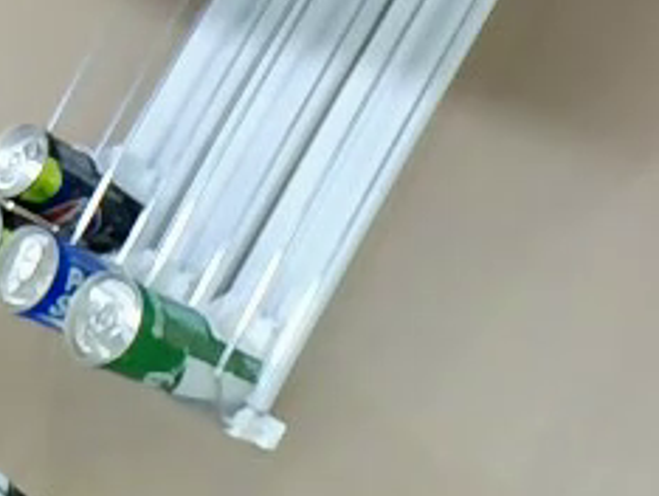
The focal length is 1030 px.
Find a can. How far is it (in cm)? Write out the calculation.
Location: (38, 271)
Endpoints: (23, 314), (61, 241)
Size in the image = sqrt((61 - 23)^2 + (314 - 241)^2) = 82 px
Real size: about 4.6 cm
Distance = focal length * real size / size in the image = 1030 * 4.6 / 82 = 57.8 cm
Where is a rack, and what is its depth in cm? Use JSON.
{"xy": [263, 133], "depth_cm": 68.0}
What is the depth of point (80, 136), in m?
0.765
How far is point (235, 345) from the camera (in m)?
0.647
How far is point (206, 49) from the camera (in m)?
0.718
